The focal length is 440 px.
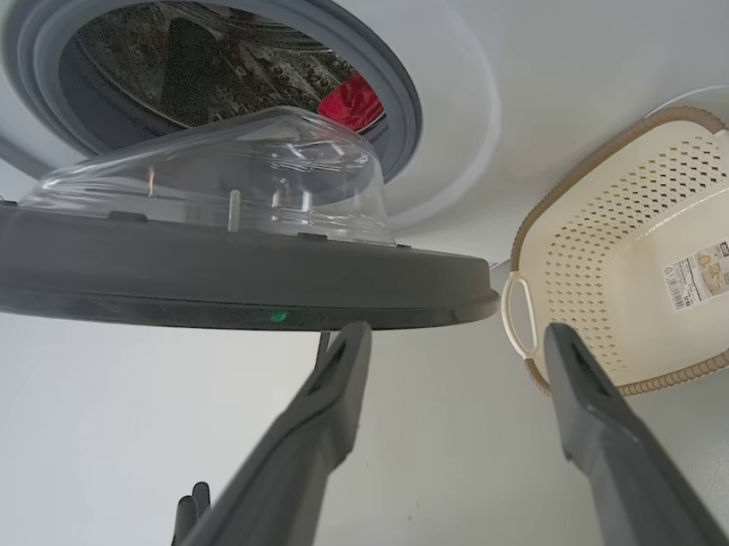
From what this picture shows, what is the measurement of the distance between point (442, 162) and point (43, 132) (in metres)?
0.36

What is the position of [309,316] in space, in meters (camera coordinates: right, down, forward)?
(-0.024, 0.020, 0.204)

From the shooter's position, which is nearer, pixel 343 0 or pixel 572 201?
pixel 343 0

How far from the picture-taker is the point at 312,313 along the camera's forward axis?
0.20m

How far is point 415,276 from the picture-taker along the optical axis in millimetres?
229

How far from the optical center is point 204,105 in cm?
56.4

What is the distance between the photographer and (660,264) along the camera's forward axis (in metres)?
0.47

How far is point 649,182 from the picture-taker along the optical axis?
422mm

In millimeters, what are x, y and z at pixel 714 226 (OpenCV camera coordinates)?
(367, -49, 402)

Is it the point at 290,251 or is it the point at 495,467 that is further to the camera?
the point at 495,467

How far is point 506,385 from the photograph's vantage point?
753 millimetres

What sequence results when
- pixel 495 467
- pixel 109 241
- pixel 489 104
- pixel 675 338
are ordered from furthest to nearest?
1. pixel 495 467
2. pixel 675 338
3. pixel 489 104
4. pixel 109 241

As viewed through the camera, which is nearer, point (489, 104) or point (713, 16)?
point (713, 16)

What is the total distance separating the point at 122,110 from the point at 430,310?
409 mm

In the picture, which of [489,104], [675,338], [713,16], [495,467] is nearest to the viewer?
[713,16]

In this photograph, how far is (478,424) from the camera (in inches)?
32.29

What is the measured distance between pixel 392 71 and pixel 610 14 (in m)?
0.16

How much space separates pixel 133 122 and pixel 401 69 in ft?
0.97

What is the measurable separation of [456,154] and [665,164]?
0.700 feet

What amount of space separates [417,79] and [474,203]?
0.23m

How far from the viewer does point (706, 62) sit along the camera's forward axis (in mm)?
287

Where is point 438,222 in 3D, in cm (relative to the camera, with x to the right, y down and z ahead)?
(10.4, -6.9, 60.9)

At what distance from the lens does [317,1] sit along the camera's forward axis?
296mm
